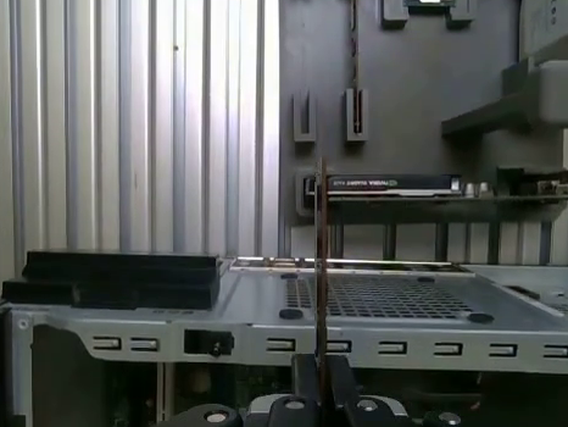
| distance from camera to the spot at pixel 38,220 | 354 mm |
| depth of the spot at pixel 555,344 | 189 mm |
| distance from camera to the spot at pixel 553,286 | 346 mm |
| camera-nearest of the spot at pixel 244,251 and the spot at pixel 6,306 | The spot at pixel 6,306 |
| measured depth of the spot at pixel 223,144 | 352 mm |
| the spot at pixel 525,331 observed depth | 190 mm |
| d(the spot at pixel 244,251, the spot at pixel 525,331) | 209 mm |
